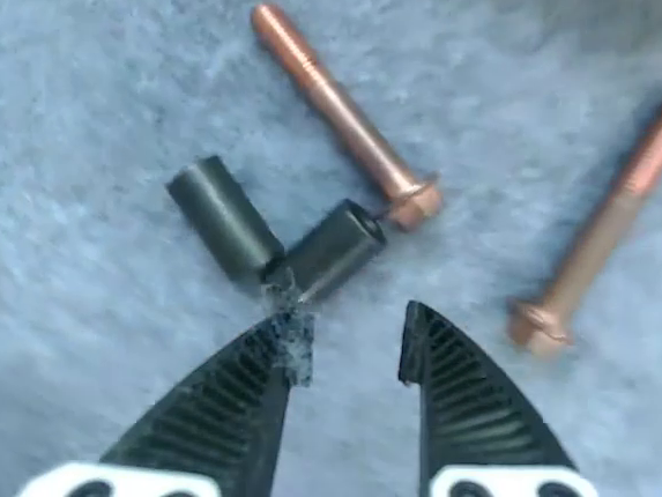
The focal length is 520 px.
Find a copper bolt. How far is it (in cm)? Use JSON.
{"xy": [415, 199], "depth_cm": 13.3}
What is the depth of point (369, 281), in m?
0.153
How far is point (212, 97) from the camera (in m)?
0.154
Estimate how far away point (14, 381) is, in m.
0.182
